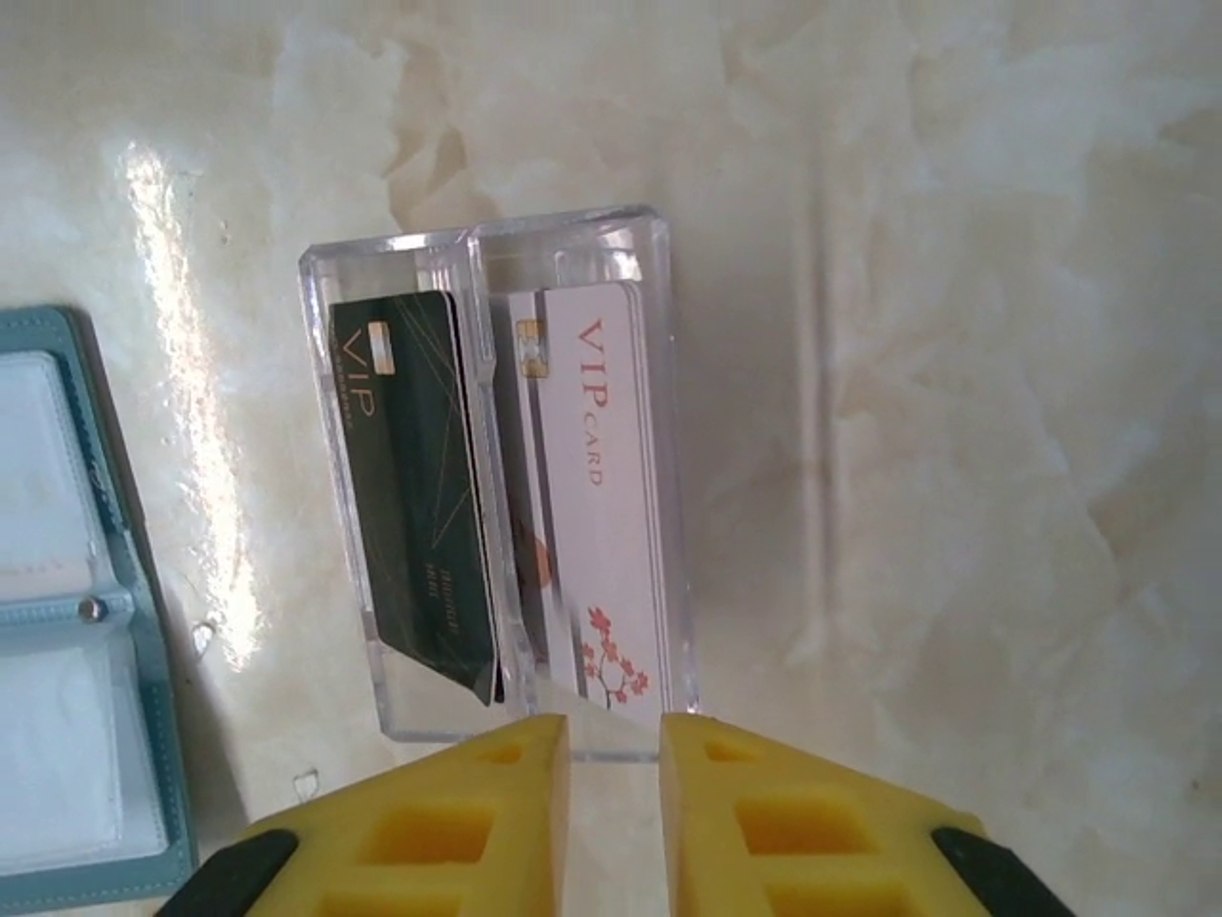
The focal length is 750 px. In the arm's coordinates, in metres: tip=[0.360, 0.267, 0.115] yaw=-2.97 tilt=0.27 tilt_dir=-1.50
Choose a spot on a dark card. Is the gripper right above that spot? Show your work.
Dark card: pixel (411, 497)
Going straight down, the gripper lands at: (605, 596)
Error right in the image ≈ -0.042 m
Error up in the image ≈ 0.015 m
Image right, in the arm's axes = (cos(yaw), sin(yaw)) = (cos(-2.97), sin(-2.97)) = (-0.985, -0.171)
Image up, in the arm's axes = (-sin(yaw), cos(yaw)) = (0.171, -0.985)
Move = error right × image right + error up × image up = -0.042 × (-0.985, -0.171) + 0.015 × (0.171, -0.985) = (0.044, -0.008) m
Goal = tip + move = (0.360, 0.267) + (0.044, -0.008) = (0.404, 0.259) m
Length of the move = √(0.044² + (-0.008)²) = 0.045 m
Lined up (within 0.02 m)? 0.045 ≥ 0.02, so no
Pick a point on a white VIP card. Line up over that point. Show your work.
White VIP card: pixel (608, 488)
Going straight down, the gripper lands at: (605, 596)
Error right in the image ≈ 0.000 m
Error up in the image ≈ 0.022 m
Image right, in the arm's axes = (cos(yaw), sin(yaw)) = (cos(-2.97), sin(-2.97)) = (-0.985, -0.171)
Image up, in the arm's axes = (-sin(yaw), cos(yaw)) = (0.171, -0.985)
Move = error right × image right + error up × image up = 0.000 × (-0.985, -0.171) + 0.022 × (0.171, -0.985) = (0.004, -0.022) m
Goal = tip + move = (0.360, 0.267) + (0.004, -0.022) = (0.364, 0.245) m
Length of the move = √(0.004² + (-0.022)²) = 0.022 m
Lined up to begin with (within 0.02 m)? 0.022 ≥ 0.02, so no
